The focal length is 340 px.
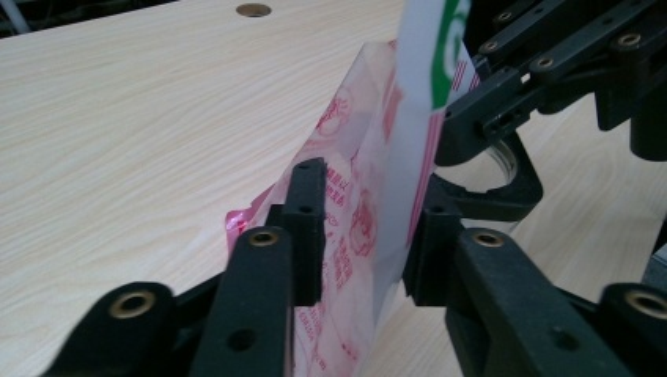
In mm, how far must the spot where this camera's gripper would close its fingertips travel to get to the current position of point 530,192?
107

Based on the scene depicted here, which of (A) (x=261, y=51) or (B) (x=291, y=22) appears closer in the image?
(A) (x=261, y=51)

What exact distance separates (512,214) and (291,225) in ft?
0.43

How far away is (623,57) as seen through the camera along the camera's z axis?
4.67 inches

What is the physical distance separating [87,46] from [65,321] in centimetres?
32.6

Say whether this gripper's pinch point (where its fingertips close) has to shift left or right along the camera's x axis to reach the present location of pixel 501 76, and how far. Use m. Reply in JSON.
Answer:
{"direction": "right", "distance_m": 0.052}

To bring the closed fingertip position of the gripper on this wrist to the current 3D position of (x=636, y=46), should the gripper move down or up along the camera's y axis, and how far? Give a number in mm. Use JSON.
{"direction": "up", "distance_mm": 50}

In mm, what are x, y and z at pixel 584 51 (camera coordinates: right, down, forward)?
(91, -50, 122)

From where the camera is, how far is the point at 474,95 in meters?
0.12

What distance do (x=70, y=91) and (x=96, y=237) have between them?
185mm

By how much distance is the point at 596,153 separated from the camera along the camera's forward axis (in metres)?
0.33

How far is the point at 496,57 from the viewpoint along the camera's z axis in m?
0.14

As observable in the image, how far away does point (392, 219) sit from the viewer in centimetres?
7.8

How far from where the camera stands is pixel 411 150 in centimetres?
7.1

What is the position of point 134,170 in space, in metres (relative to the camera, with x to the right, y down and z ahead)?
(-0.155, -0.014, 0.265)

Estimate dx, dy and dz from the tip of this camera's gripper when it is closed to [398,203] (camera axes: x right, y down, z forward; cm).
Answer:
(0.5, 0.1, -3.5)

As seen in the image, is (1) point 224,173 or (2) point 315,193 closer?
(2) point 315,193

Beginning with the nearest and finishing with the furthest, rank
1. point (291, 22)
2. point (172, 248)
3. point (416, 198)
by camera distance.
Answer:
point (416, 198)
point (172, 248)
point (291, 22)

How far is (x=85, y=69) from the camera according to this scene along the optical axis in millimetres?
349

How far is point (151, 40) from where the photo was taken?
0.40 meters

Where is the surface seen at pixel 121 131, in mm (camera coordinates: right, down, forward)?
(-183, -50, 293)

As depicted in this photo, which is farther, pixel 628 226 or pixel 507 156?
pixel 628 226

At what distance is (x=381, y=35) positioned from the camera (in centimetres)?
45.9

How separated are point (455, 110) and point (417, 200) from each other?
0.201 ft

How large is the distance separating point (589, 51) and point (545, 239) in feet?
0.57

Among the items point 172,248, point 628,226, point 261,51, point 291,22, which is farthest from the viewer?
point 291,22

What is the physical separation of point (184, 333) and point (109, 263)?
190mm
